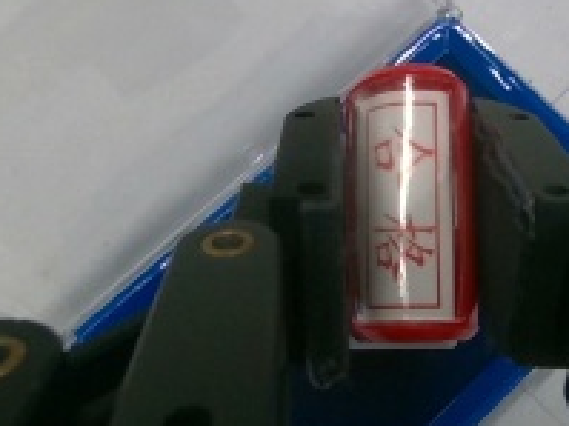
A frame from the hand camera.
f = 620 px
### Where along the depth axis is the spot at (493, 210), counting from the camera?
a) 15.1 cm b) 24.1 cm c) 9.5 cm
c) 9.5 cm

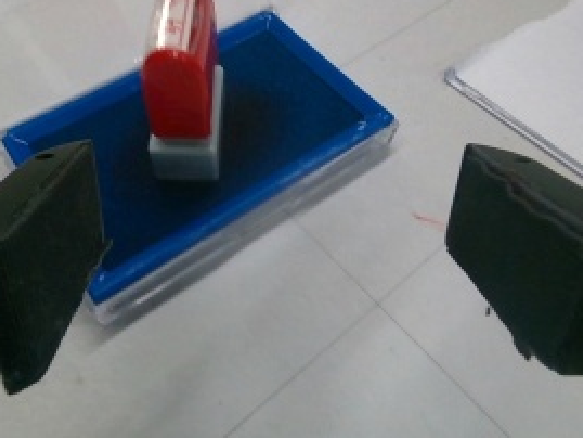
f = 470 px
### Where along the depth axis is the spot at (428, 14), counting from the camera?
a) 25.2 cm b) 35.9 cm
a) 25.2 cm

